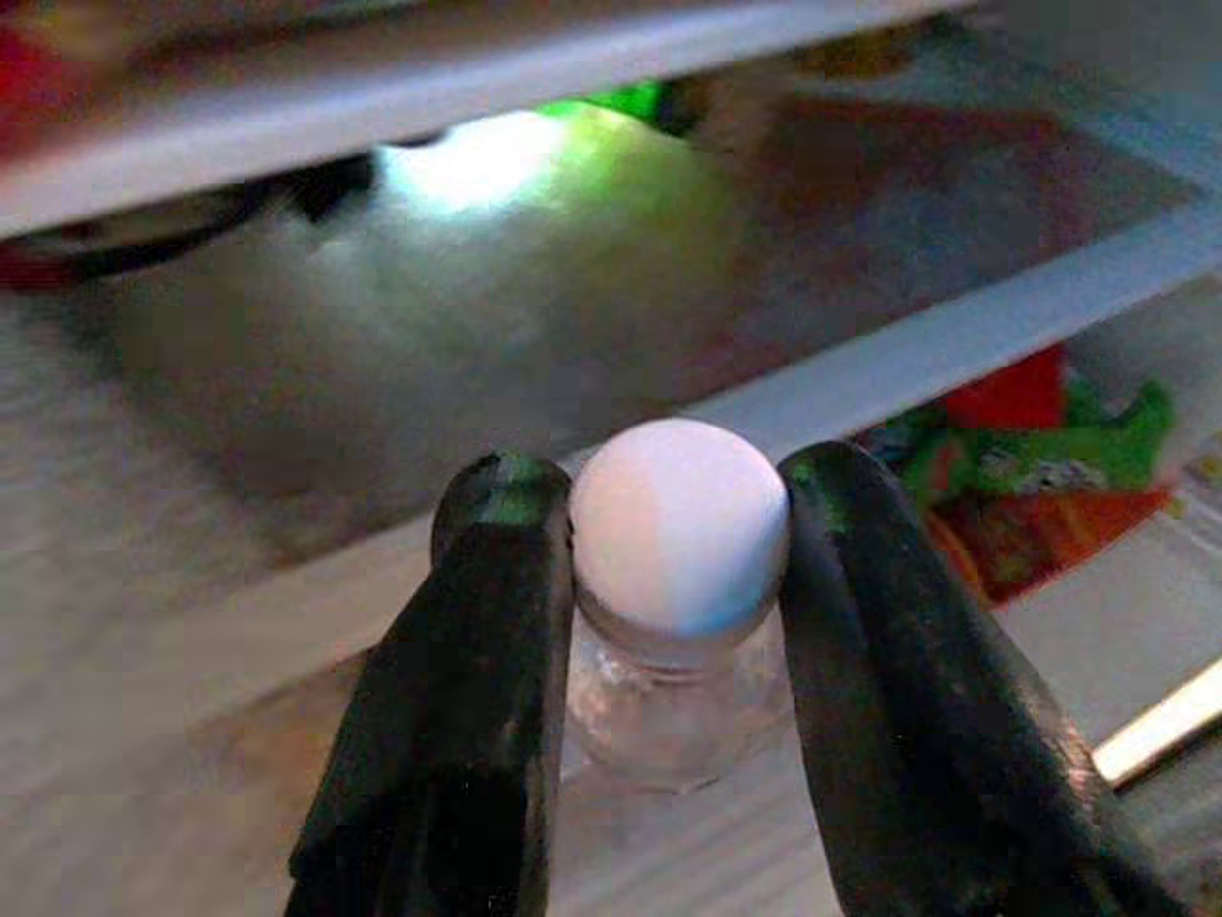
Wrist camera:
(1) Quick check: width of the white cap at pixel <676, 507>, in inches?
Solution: 0.9 inches.
